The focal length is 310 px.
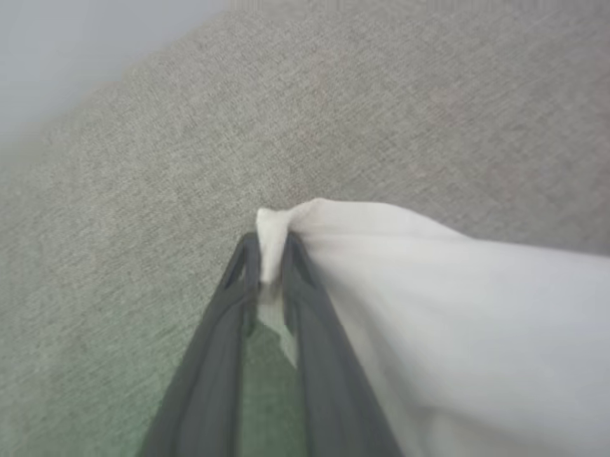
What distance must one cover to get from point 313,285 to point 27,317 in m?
0.11

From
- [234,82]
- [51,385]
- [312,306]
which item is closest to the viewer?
[312,306]

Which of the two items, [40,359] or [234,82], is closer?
[40,359]

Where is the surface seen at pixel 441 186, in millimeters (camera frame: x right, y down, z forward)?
(44, -13, 102)

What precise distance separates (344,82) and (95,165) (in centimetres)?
11.1

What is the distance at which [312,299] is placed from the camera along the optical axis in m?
0.08

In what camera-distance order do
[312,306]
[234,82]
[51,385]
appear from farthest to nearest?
[234,82], [51,385], [312,306]

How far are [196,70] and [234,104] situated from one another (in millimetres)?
32

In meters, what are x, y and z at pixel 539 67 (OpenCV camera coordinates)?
(0.084, -0.058, 0.112)

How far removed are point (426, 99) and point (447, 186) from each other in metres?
0.04

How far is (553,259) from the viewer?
0.300 feet

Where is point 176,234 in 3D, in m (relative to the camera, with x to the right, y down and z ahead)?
(-0.046, 0.002, 0.109)

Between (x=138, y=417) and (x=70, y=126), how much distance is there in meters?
0.13

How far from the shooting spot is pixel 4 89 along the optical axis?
9.30 inches

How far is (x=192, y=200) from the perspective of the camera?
11.3cm

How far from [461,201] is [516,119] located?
3.7 cm

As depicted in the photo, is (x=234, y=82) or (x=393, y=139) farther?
(x=234, y=82)

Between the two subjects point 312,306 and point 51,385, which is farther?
point 51,385

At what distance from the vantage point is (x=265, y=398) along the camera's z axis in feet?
0.29

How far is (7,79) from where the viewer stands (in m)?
0.23

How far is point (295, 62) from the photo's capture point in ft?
0.42

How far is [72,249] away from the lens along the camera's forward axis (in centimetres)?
11.4

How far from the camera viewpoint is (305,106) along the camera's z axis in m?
0.12
